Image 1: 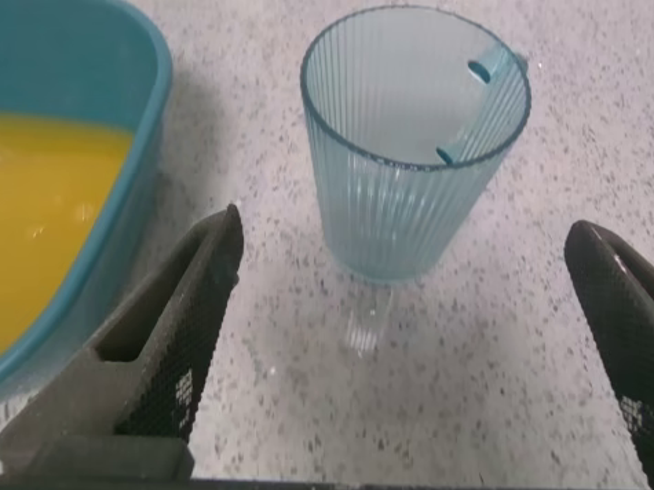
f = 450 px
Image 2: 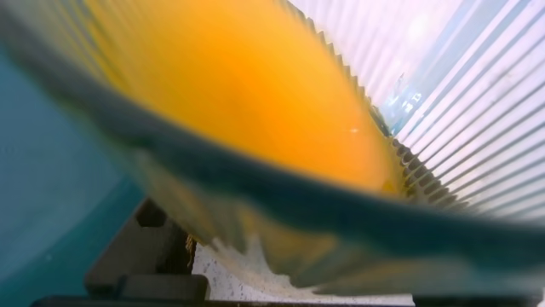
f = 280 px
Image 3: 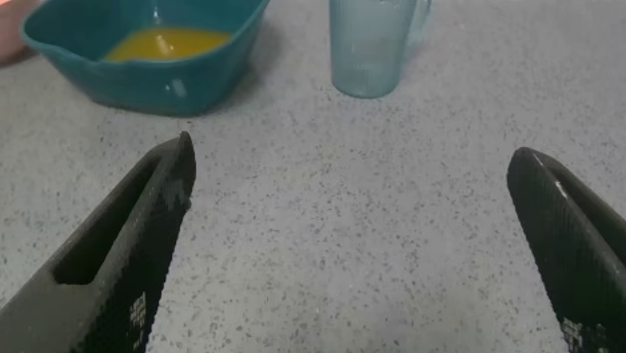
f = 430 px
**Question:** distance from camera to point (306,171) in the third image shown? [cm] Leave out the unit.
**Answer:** 37.4

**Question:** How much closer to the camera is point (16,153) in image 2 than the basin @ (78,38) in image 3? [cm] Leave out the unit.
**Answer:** 29.1

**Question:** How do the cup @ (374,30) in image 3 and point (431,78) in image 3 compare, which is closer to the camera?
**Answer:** cup @ (374,30) in image 3

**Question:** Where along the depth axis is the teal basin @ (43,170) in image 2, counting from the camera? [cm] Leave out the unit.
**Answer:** 16.8

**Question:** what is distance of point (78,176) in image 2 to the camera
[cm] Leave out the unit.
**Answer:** 18.0

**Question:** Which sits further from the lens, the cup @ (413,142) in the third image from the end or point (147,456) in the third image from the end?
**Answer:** cup @ (413,142) in the third image from the end

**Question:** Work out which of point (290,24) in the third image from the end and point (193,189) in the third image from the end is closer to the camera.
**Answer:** point (193,189) in the third image from the end

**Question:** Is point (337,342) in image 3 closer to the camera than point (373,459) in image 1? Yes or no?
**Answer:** No

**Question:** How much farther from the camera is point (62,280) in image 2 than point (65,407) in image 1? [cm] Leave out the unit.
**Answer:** 8.5

